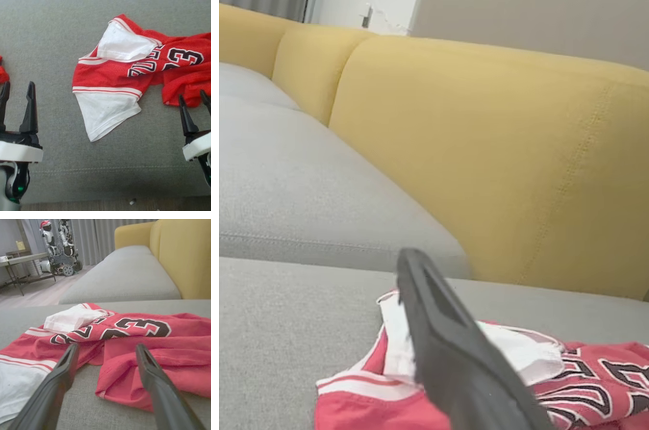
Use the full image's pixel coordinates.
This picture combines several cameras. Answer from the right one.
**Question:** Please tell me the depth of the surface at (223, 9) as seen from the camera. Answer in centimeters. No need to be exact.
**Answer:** roughly 250 centimeters

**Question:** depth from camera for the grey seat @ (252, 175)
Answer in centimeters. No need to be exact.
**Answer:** roughly 75 centimeters

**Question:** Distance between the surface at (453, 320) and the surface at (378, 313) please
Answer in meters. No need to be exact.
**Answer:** roughly 0.36 meters

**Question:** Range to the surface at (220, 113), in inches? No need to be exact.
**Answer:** roughly 46 inches

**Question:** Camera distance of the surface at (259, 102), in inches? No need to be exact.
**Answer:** roughly 59 inches

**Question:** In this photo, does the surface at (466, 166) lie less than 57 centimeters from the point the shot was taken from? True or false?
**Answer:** false

